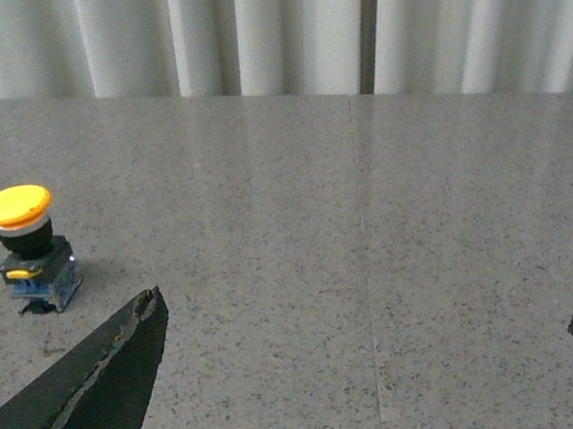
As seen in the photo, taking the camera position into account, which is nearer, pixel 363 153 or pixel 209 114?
pixel 363 153

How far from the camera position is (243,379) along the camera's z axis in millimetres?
287

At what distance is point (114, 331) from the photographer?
0.280 ft

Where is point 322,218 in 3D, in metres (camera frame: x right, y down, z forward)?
(0.029, 0.003, 0.415)

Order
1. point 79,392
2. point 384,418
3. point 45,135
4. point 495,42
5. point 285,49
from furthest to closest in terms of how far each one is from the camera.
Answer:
point 285,49 → point 495,42 → point 45,135 → point 384,418 → point 79,392

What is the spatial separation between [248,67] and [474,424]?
20.83 inches

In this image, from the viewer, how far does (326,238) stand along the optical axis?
0.393 metres

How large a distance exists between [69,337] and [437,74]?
549mm

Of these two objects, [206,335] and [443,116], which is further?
[443,116]

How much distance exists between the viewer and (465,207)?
1.378 ft

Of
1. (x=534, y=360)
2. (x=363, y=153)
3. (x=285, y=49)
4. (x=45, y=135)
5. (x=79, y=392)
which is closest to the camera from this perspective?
(x=79, y=392)

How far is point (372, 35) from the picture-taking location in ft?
2.127

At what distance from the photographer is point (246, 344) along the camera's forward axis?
30.9cm

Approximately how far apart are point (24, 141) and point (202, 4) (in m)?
0.268

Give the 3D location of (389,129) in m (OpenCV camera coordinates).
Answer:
(0.115, -0.095, 0.557)

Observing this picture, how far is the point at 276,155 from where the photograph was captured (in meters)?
0.514

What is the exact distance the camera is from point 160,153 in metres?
0.528

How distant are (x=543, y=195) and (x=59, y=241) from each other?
38.3 centimetres

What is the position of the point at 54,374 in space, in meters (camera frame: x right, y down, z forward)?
(-0.034, 0.023, 0.076)

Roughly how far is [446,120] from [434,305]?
30.9cm

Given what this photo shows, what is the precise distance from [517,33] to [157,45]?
1.574 ft

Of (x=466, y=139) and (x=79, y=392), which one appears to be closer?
(x=79, y=392)

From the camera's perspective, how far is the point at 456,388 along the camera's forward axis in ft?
0.900
